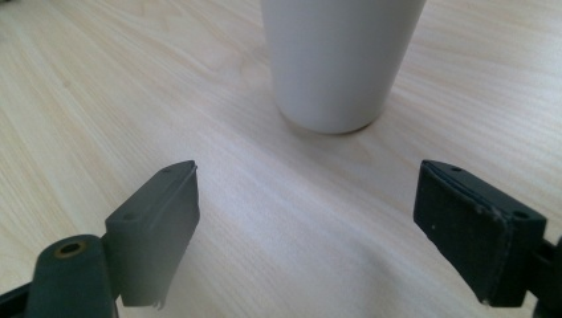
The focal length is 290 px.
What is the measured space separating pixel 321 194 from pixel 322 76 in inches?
2.34

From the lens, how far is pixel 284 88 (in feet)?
0.507

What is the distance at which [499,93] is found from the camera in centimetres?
17.9

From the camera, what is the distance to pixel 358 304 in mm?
122

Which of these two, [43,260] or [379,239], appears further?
[379,239]

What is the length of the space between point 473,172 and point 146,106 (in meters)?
0.203

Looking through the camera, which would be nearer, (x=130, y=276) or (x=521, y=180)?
(x=130, y=276)

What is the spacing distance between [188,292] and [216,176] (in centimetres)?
6.0

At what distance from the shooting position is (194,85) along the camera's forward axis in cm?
20.3

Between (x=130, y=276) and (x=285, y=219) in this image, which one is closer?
(x=130, y=276)

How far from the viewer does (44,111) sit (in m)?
0.203

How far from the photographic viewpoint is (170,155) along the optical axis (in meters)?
0.171

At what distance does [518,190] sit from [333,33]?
123 mm

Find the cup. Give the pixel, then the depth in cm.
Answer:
[338,60], 12.1 cm

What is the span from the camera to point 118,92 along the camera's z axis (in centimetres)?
20.7

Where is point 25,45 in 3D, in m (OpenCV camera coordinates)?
(-0.225, -0.100, 0.253)

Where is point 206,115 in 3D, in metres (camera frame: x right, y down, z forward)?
(-0.048, -0.028, 0.187)

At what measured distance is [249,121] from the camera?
0.596ft
